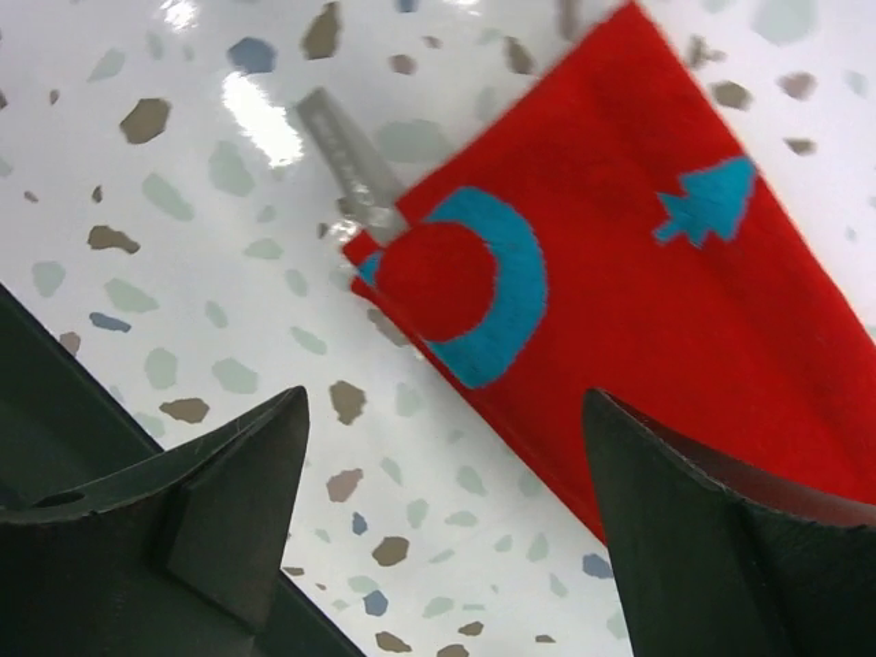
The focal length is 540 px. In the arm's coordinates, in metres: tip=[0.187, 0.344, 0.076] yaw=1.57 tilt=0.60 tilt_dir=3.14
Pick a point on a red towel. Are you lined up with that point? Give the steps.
Red towel: at (604, 245)
Going straight down, the gripper lands at: (445, 343)
Offset right in the picture: about 0.057 m
Offset up in the picture: about 0.037 m
Picture right, in the arm's axes = (cos(yaw), sin(yaw)) = (cos(1.57), sin(1.57)) = (0.001, 1.000)
Picture up, in the arm's axes = (-sin(yaw), cos(yaw)) = (-1.000, 0.001)
Move = offset right * picture right + offset up * picture up = 0.057 * (0.001, 1.000) + 0.037 * (-1.000, 0.001) = (-0.037, 0.057) m
Target = tip + move = (0.187, 0.344) + (-0.037, 0.057) = (0.150, 0.401) m
Length of the move = sqrt((-0.037)^2 + 0.057^2) = 0.068 m
Lined up (within 0.02 m)? 0.068 >= 0.02, so no
